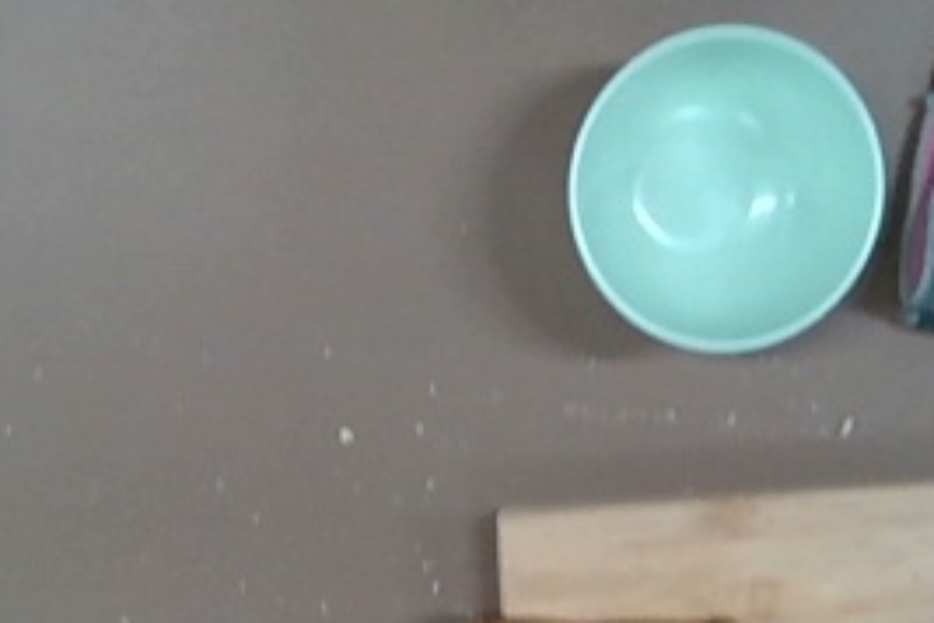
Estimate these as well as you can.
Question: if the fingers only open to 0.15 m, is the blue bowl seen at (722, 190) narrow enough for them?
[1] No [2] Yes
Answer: [2] Yes

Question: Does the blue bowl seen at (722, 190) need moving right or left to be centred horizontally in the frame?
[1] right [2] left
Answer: [2] left

